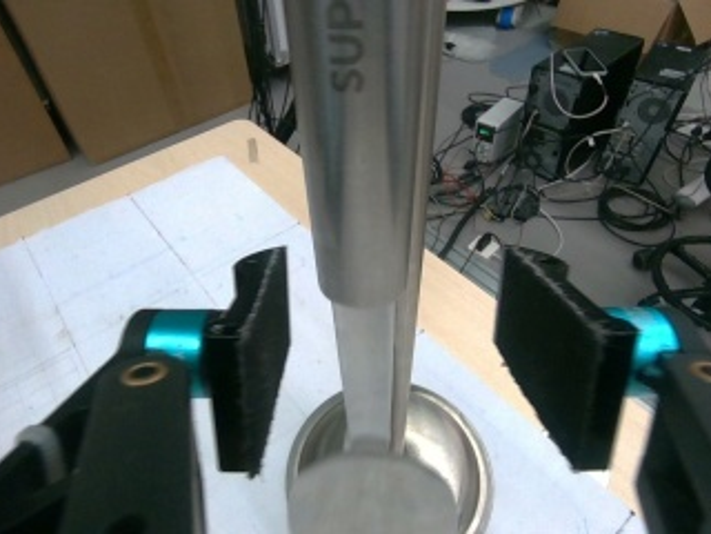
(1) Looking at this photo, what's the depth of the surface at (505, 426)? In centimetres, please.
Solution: 37.0 cm
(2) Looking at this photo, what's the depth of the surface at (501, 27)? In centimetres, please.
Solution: 259.6 cm
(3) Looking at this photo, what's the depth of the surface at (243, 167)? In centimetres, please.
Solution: 65.2 cm
